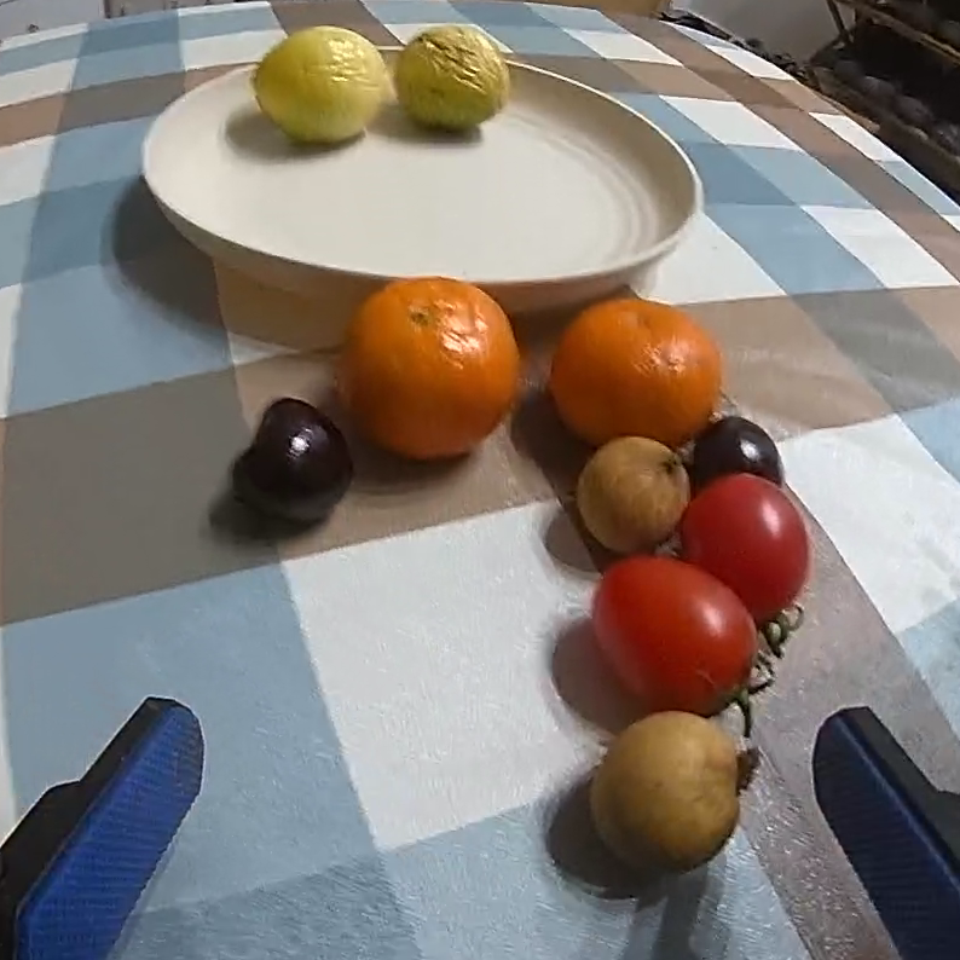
**Question:** What gripper opening do I need for the brown round fruit at (634,490)? [mm] Number only.
**Answer:** 23

**Question:** Tell me how far into the scene the brown round fruit at (634,490) sits, measured from the camera. [mm] Number only.
**Answer:** 155

**Question:** depth from camera for the plate at (547,206)
[mm] Number only.
**Answer:** 263

